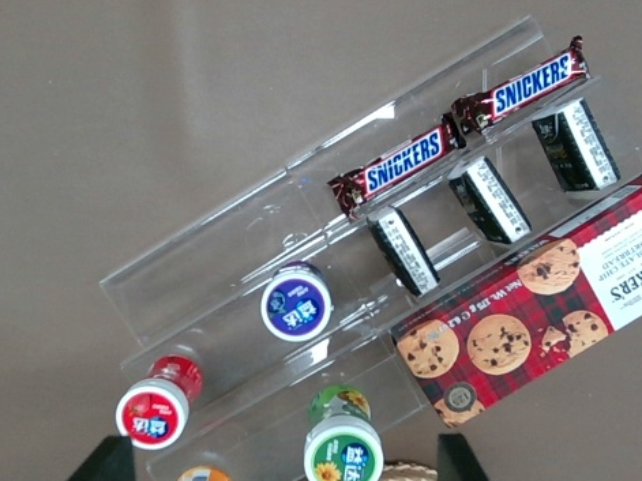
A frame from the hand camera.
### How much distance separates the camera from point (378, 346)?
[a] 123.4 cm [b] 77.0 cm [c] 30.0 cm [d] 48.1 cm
d

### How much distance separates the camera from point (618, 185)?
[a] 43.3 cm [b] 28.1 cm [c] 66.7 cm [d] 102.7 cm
a

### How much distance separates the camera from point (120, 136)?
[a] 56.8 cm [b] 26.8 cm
a

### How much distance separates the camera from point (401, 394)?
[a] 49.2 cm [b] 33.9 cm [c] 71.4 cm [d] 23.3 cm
a

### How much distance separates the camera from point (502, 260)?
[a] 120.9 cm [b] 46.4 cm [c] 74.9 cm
b

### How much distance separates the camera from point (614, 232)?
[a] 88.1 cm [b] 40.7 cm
b

